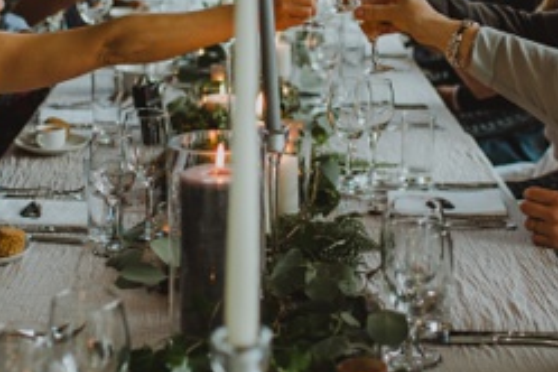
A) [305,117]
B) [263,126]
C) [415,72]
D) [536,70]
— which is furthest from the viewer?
[415,72]

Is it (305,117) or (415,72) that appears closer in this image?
(305,117)

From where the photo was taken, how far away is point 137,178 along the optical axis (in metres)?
1.86

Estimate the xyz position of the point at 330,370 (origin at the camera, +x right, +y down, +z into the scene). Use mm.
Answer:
(52, 186, 1296)

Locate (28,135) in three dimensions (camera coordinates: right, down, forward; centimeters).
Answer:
(-54, -11, 271)

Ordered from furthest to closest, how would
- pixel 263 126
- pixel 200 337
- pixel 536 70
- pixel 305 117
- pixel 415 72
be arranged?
pixel 415 72
pixel 305 117
pixel 536 70
pixel 263 126
pixel 200 337

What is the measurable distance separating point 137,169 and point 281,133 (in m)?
0.35

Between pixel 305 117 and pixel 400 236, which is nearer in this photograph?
pixel 400 236

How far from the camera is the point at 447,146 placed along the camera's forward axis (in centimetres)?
272

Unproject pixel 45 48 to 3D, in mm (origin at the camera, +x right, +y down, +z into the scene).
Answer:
(-403, -238, 2168)

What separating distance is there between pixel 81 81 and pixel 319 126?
51.0 inches

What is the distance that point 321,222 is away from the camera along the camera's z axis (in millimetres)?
1783

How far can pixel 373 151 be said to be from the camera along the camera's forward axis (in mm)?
2393

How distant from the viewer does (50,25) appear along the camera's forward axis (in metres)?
3.88

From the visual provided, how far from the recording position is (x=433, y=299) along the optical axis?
1.49m

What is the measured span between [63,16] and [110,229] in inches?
96.8

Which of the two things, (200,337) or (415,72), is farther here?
(415,72)

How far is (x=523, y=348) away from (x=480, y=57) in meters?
0.80

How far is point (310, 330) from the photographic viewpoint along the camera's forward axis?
140 cm

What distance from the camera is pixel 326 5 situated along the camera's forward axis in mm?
4048

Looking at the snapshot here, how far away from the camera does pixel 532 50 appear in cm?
220

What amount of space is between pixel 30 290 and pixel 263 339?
0.85m

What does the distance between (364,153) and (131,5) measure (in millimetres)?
2706
